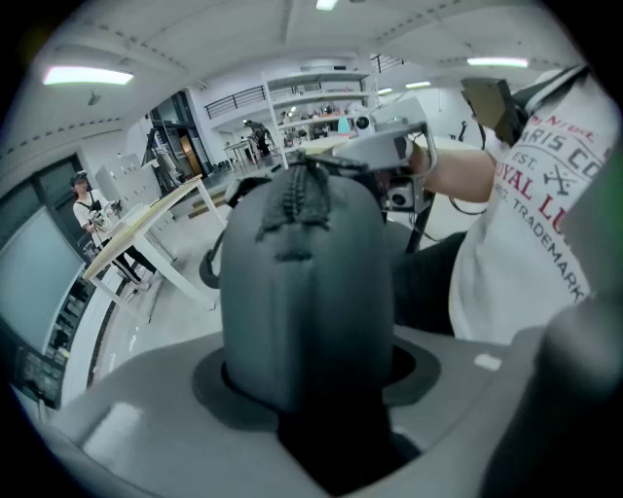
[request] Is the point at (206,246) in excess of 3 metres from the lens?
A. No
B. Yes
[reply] A
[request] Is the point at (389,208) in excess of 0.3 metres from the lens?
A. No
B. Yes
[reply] A
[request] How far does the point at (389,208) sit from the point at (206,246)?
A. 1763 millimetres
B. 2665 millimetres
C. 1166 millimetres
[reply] A
